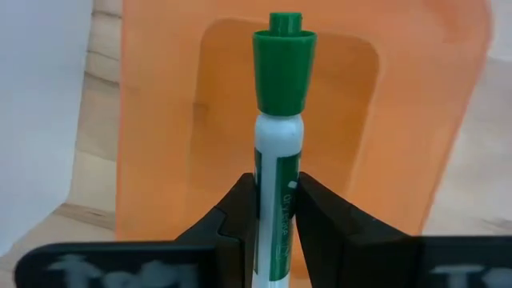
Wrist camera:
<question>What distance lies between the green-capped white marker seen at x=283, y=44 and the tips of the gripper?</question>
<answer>59 mm in a straight line.</answer>
